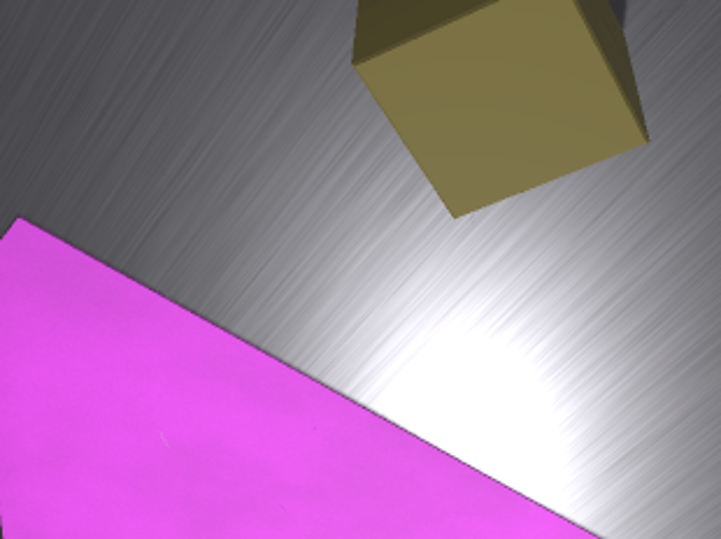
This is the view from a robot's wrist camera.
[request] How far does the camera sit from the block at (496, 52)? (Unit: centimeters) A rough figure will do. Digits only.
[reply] 18
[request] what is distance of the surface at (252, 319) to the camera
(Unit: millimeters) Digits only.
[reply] 264
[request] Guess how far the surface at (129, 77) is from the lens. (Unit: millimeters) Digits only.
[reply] 224
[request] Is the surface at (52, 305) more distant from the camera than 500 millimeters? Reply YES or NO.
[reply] NO
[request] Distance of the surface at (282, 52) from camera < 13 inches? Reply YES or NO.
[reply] YES
